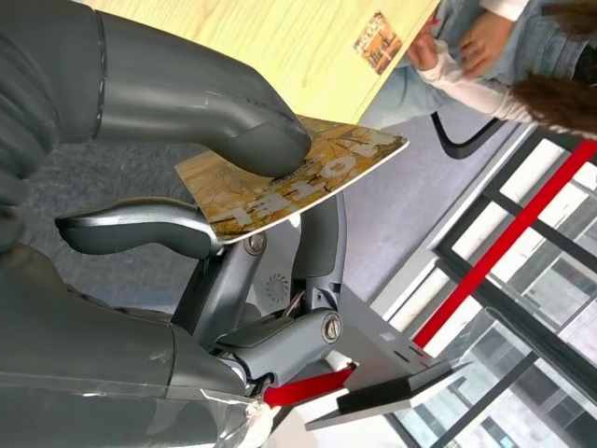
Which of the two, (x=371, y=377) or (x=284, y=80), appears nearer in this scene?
(x=284, y=80)

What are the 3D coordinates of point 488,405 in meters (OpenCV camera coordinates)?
(1.584, 1.516, 3.313)

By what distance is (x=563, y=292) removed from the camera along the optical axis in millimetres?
3059

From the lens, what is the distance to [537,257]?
10.544ft

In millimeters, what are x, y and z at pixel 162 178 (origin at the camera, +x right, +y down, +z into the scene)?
(-481, -160, 1424)

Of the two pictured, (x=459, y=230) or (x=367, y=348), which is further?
(x=459, y=230)

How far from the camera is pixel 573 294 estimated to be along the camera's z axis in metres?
3.024

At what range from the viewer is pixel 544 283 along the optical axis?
3.150m

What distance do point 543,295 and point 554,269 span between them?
0.222m

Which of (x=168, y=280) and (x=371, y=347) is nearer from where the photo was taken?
(x=371, y=347)

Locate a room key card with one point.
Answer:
(295, 182)

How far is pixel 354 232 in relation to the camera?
2637 mm

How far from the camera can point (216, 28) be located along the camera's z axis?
1.333 ft

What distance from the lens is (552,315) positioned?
3.079 metres

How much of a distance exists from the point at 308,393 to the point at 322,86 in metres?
0.807

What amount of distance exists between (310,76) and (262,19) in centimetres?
10.2

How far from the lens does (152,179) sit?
1403 mm

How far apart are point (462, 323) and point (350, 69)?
11.453 feet
